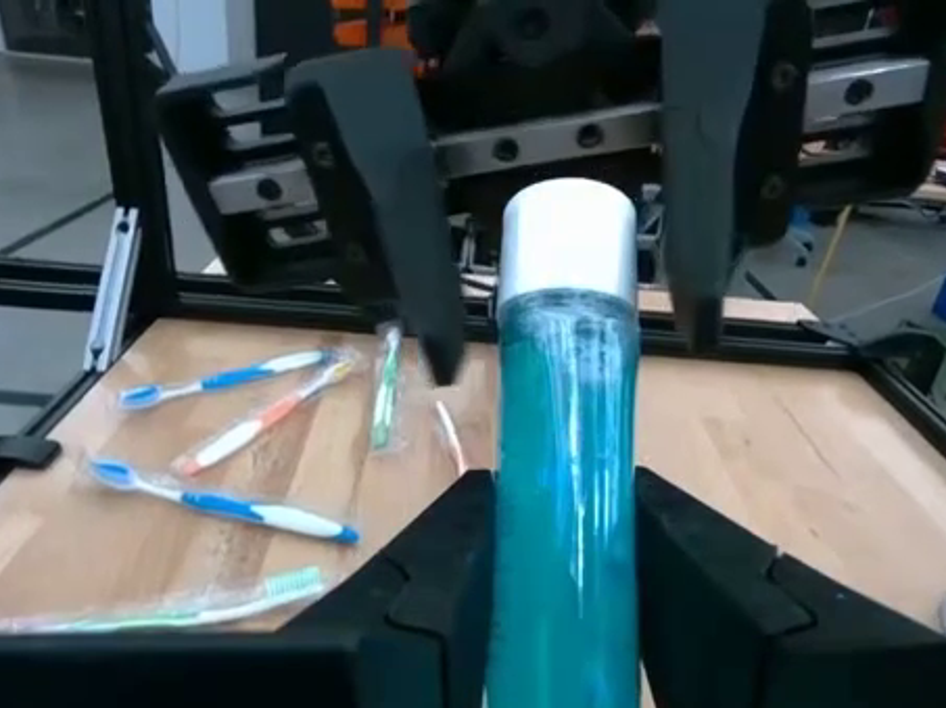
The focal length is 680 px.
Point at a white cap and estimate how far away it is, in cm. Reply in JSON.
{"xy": [571, 218], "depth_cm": 10.7}
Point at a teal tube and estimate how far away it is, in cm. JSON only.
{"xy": [564, 696], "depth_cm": 7.9}
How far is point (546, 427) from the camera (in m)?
0.093
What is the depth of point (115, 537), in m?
0.405
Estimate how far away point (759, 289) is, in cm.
310.5
